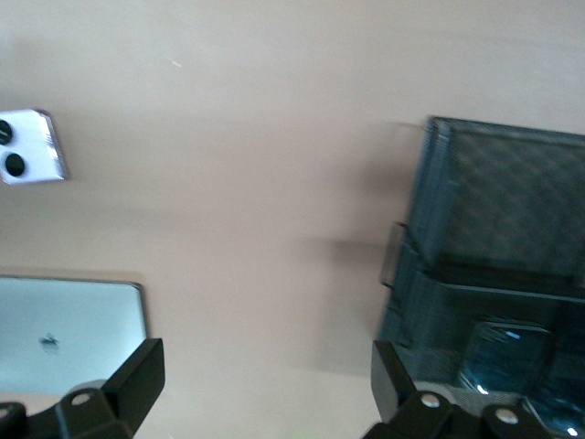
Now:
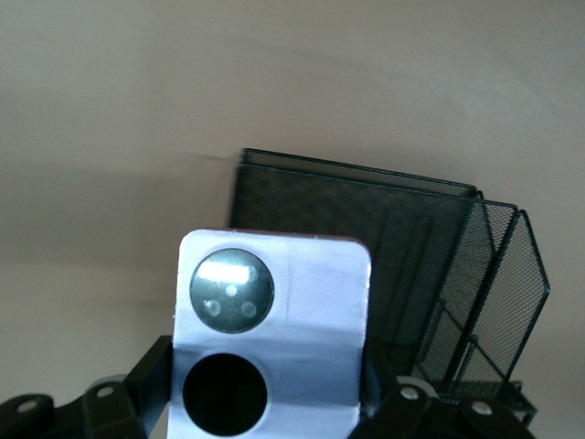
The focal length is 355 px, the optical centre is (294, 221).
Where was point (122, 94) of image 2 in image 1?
[344, 78]
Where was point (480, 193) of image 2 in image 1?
out of view
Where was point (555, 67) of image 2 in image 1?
out of view
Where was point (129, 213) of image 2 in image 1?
[338, 169]
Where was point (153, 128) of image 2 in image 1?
[363, 103]
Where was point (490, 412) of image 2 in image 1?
on the gripper
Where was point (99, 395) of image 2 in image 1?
on the gripper
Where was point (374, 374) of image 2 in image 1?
on the gripper
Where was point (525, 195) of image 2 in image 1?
out of view
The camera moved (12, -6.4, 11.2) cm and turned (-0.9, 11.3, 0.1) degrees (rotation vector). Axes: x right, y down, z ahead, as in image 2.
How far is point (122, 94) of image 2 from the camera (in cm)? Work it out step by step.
In image 1: (344, 78)
Lens distortion: small
Without the rotation = (344, 78) rotated by (0.9, -11.3, -0.1) degrees = (273, 73)
Parallax in x = 273 - 122 = 151 px
Pixels from centre = 273 - 294 = -21 px
Depth = (focal length * move right - pixels from centre * move ahead) / parallax = (355 * 12 - (-21) * 11.2) / 151 = (4260 - (-235.2)) / 151 = 4495.2 / 151 = 29.8 cm
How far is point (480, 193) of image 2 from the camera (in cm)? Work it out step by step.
In image 1: out of view, so can't triangulate
Depth by eye: about 36.1 cm
